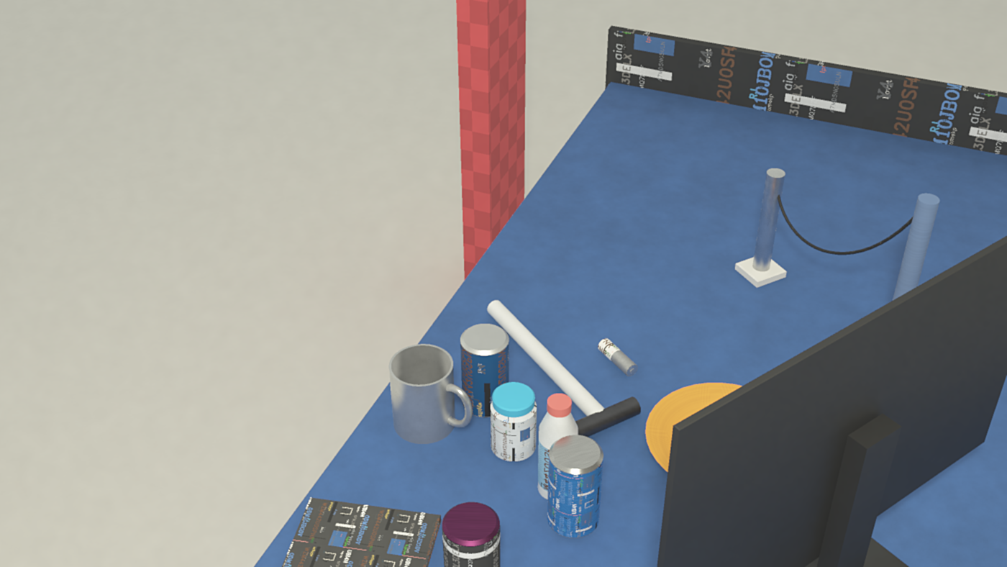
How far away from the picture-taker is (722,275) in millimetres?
1919

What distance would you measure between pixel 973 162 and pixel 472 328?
3.657ft

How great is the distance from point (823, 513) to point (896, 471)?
130 mm

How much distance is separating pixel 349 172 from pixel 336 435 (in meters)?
1.180

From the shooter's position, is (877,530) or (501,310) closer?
(877,530)

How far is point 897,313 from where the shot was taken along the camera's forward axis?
1.161m

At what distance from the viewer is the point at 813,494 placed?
125.4 cm

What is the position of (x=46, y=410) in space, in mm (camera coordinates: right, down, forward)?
(-1107, 307, 2868)

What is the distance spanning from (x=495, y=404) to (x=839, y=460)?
1.531 feet

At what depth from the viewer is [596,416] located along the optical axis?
161.9cm

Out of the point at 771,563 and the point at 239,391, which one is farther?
the point at 239,391

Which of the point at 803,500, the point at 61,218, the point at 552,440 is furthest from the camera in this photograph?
the point at 61,218

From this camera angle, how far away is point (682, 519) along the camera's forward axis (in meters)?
1.099

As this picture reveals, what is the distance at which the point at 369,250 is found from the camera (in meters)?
3.397

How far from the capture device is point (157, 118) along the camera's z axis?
4015 millimetres

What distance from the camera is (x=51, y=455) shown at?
2.747 meters

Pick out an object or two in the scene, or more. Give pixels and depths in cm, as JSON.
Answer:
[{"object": "hammer", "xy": [564, 378], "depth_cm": 168.4}, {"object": "jar", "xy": [513, 422], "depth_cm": 153.7}]

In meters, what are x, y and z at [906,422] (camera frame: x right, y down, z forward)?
(0.446, 0.153, 1.310)
